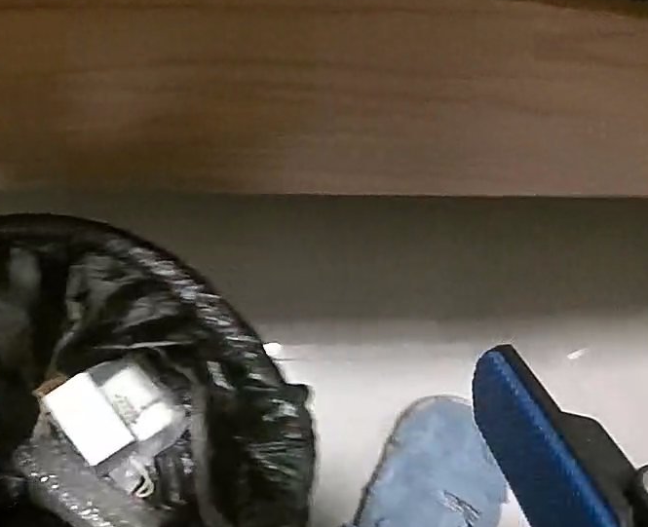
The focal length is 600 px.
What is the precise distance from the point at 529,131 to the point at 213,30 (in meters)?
0.148

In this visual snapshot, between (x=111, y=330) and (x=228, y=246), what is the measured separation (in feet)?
0.582

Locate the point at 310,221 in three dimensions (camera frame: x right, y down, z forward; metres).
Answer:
(-0.013, -0.039, 0.566)

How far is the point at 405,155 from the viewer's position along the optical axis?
0.871ft

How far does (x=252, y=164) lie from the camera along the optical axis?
0.880ft

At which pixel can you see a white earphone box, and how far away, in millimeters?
(105, 408), 443 millimeters

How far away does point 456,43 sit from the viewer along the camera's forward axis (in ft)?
0.602

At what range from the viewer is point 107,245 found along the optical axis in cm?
29.3

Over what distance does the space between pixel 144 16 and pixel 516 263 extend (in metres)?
0.497

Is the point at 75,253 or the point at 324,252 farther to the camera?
the point at 324,252

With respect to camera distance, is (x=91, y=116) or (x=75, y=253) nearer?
(x=91, y=116)

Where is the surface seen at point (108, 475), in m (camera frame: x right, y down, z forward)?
(-0.168, 0.178, 0.447)

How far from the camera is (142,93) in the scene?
203 millimetres

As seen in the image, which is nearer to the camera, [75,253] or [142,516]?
[75,253]

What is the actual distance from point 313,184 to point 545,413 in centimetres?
21.3

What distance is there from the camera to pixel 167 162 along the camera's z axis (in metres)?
0.261

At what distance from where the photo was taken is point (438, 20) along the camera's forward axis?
0.172m

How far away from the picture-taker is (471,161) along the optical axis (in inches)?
10.83
